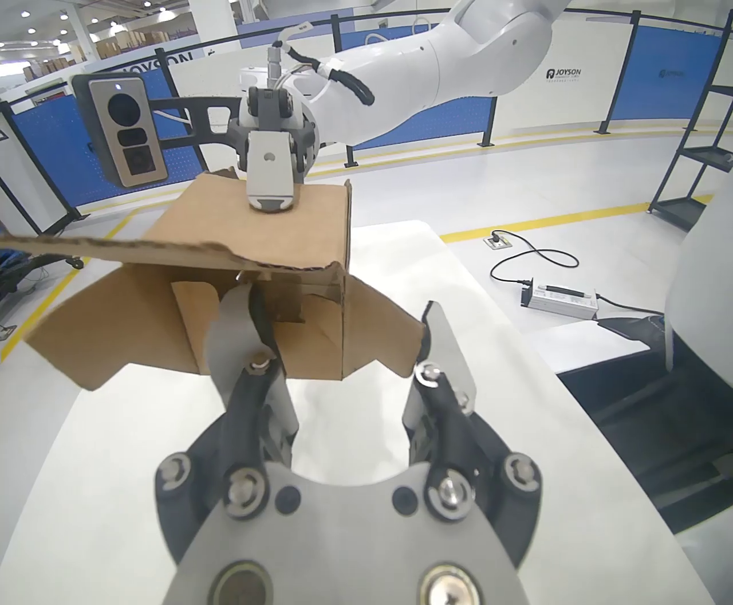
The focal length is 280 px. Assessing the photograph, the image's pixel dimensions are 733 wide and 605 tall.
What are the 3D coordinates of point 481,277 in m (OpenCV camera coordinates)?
(0.666, -0.156, 1.382)

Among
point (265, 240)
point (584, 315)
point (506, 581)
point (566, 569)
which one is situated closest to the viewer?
point (506, 581)

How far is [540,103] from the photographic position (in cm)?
265.8

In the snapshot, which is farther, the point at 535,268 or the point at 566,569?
the point at 535,268

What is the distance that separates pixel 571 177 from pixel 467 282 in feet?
8.039

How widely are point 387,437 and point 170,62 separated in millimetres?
3296

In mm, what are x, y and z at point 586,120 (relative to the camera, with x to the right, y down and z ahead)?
(2584, -2054, 2774)

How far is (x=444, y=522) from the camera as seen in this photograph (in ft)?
0.171

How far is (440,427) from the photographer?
0.234ft

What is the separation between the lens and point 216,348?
98 millimetres

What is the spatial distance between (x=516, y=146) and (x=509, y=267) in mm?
2110

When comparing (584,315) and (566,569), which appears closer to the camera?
(566,569)

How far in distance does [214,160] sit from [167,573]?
10.574ft

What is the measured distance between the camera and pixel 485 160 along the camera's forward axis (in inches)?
99.66

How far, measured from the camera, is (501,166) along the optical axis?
238.2 cm

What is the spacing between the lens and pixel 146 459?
0.275 metres

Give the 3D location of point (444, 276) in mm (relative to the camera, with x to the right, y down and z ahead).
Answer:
(161, -53, 468)

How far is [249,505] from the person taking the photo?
5.4cm

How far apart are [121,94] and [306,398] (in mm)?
299

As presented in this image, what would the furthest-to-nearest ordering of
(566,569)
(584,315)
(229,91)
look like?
(229,91) > (584,315) > (566,569)

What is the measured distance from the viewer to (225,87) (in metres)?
2.267

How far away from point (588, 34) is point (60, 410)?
4.702 m

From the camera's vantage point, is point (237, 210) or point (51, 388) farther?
point (51, 388)
